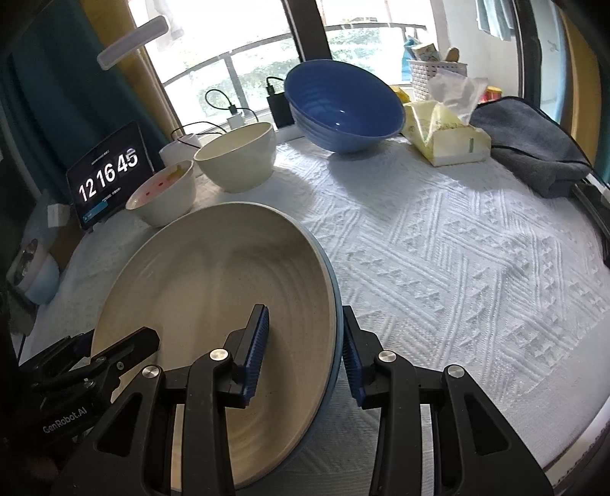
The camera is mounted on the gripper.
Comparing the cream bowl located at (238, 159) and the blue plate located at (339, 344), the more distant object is the cream bowl.
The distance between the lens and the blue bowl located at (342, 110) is 31.4 cm.
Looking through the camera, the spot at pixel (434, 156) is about 22.4 cm away.
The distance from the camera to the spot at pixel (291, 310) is 12.8 cm.
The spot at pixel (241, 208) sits 16.7 cm from the camera.
